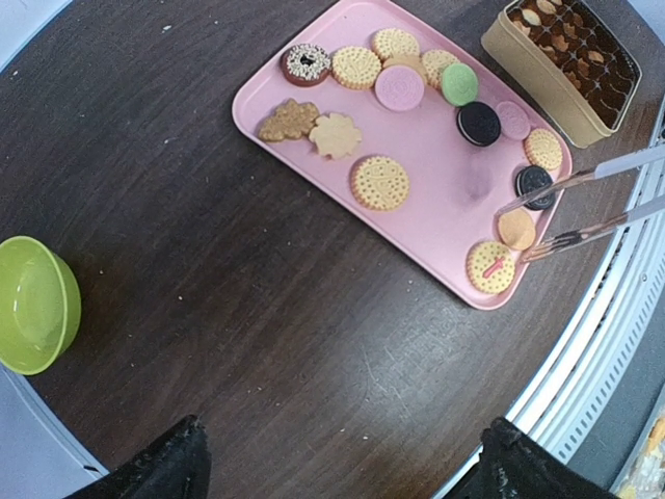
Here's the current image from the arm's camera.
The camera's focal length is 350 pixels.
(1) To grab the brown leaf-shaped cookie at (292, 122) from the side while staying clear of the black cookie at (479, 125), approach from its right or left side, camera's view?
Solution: Left
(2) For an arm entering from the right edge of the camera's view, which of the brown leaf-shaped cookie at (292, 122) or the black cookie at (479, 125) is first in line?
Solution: The black cookie
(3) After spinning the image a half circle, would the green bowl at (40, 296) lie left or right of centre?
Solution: Right
